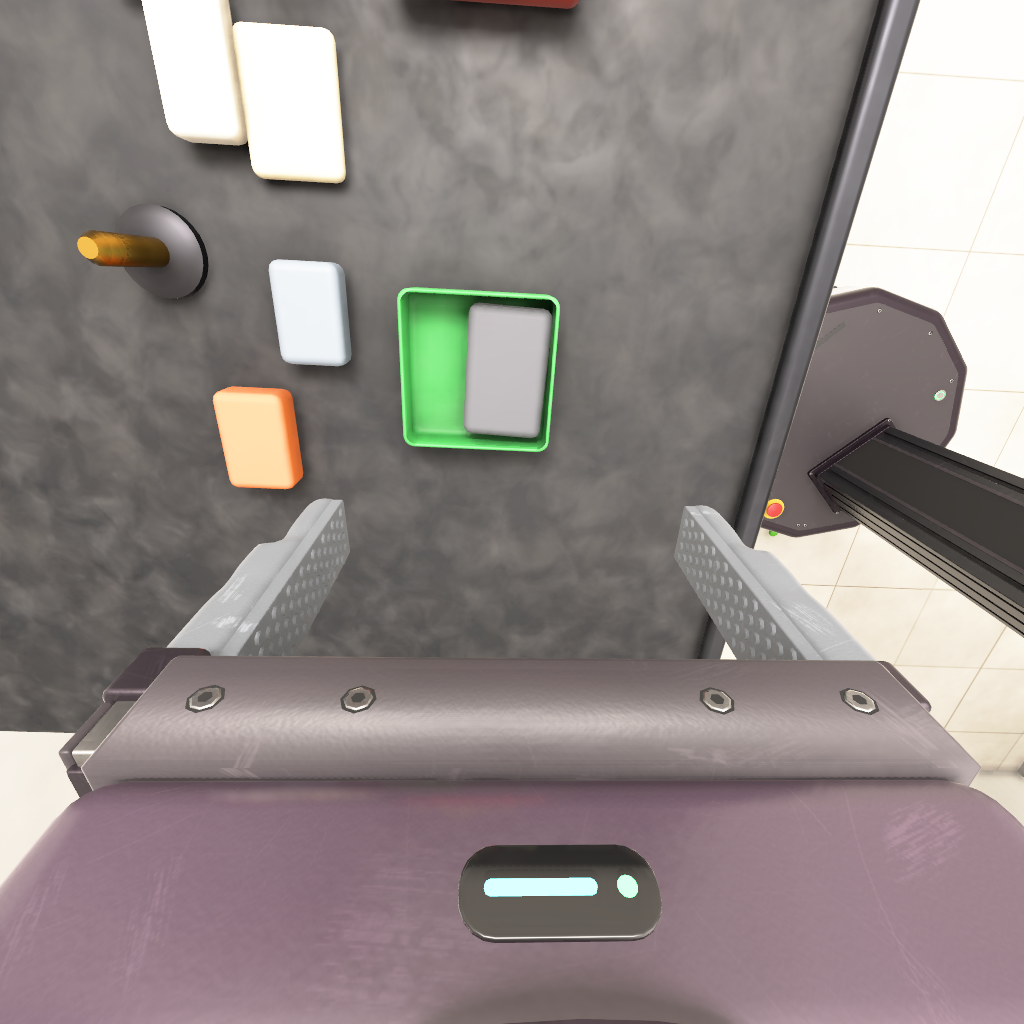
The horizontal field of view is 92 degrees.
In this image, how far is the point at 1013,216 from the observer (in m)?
1.07

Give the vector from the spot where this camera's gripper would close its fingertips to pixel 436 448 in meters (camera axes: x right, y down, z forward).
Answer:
(-0.075, -0.068, 0.314)

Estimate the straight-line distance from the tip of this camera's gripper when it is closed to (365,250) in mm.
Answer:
348

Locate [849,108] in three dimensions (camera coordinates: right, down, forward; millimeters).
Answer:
(249, -297, 361)

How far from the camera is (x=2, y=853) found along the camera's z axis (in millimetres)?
1309

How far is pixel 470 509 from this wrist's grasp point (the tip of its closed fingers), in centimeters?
34.6

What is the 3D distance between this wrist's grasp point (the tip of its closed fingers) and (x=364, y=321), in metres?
0.34

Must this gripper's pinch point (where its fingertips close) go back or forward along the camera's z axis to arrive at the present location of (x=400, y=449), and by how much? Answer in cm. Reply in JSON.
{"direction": "forward", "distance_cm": 31.4}

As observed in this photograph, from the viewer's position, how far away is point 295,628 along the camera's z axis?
121mm

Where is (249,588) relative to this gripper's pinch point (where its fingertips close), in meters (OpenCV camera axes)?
(-0.060, 0.012, -0.053)

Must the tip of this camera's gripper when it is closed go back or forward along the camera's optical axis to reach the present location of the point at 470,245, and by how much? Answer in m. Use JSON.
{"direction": "forward", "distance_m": 0.239}

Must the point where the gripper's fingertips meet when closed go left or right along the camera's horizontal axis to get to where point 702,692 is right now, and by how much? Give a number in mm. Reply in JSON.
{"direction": "right", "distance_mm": 27}

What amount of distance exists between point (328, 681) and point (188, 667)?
2.1 centimetres

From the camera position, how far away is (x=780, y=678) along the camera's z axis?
0.243 ft

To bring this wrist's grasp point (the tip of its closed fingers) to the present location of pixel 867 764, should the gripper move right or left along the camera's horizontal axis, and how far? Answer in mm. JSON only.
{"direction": "right", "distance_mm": 43}

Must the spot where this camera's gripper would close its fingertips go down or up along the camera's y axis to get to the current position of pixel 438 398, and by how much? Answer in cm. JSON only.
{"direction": "up", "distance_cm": 11.1}

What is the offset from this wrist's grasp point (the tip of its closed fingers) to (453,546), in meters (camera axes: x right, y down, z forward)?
(-0.064, 0.031, 0.362)

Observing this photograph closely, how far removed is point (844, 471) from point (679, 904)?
3.791ft

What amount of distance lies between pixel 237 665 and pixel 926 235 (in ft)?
5.04

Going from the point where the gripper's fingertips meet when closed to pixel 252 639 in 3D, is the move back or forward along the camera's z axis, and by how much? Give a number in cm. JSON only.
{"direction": "back", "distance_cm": 6.5}
